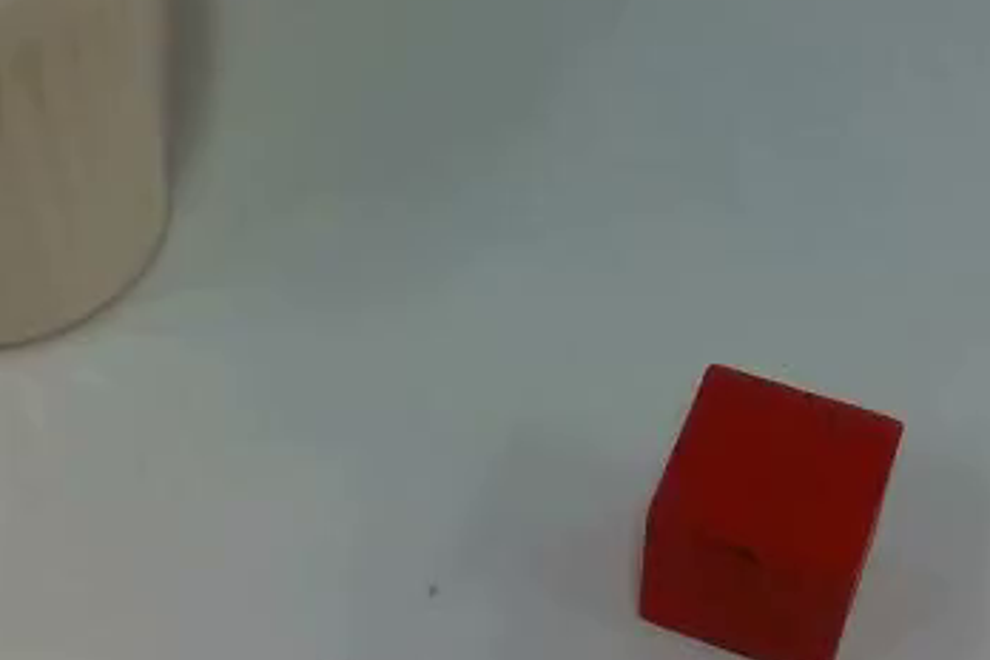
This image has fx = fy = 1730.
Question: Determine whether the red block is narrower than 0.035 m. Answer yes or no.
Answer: no

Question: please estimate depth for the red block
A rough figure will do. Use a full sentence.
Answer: Measured from the camera, the red block is 0.40 m away.

